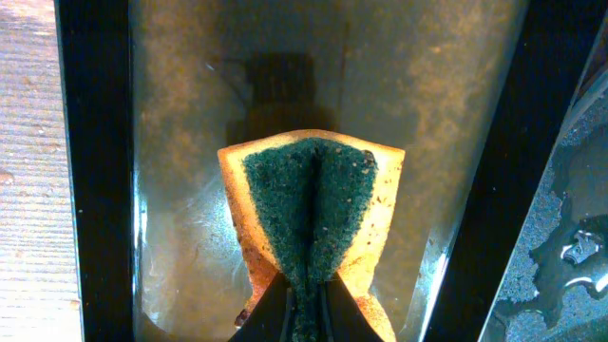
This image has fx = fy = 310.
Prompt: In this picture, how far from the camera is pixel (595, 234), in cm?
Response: 18.6 cm, roughly.

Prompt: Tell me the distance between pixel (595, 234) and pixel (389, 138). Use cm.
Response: About 14.7 cm apart.

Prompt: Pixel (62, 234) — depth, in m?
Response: The camera is 0.159 m from pixel (62, 234).

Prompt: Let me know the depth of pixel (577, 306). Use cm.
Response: Roughly 20.3 cm from the viewpoint.

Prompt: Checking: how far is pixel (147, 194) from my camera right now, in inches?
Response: Approximately 6.0 in.

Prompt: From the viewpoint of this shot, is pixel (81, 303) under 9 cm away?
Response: No

